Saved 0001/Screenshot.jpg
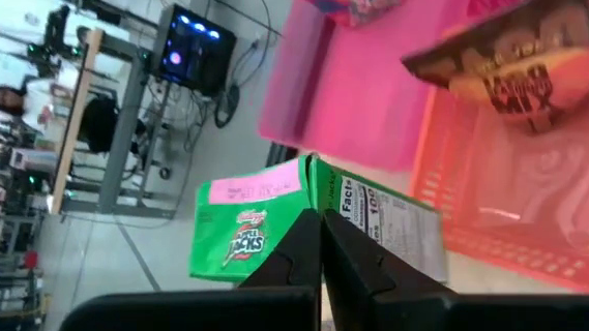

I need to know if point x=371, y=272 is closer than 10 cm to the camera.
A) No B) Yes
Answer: B) Yes
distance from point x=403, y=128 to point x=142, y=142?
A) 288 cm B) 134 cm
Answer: A) 288 cm
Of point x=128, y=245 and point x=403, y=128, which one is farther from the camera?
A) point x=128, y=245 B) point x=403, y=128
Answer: A) point x=128, y=245
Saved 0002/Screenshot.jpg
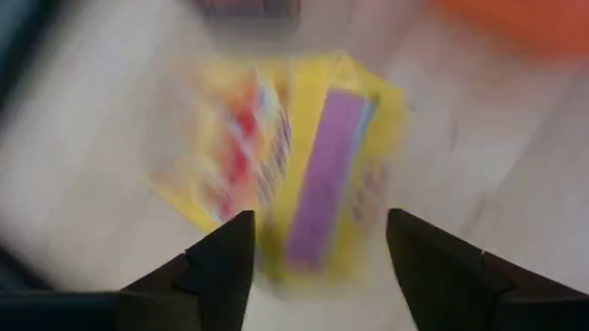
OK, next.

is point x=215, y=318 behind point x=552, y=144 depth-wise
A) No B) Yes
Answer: A) No
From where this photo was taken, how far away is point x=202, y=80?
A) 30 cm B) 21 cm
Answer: B) 21 cm
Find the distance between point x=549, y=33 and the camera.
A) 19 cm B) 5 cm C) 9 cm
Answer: A) 19 cm
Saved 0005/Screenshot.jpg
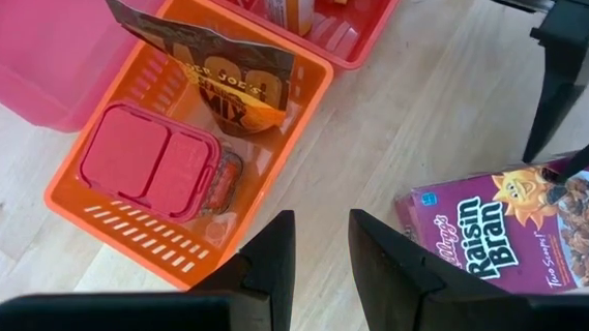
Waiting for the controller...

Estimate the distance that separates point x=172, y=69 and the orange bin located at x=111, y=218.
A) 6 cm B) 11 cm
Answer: B) 11 cm
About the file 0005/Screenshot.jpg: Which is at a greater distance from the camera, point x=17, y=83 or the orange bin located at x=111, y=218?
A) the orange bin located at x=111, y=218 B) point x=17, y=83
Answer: B) point x=17, y=83
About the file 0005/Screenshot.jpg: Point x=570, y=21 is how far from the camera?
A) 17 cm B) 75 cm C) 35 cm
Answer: A) 17 cm
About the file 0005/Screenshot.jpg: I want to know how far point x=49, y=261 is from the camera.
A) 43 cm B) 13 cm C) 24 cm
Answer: C) 24 cm
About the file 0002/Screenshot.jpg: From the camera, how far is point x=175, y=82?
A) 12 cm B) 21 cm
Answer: B) 21 cm
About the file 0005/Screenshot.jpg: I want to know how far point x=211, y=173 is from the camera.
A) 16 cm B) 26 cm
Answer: A) 16 cm
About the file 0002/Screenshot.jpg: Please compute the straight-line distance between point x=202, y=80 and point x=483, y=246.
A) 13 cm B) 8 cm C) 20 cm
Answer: C) 20 cm
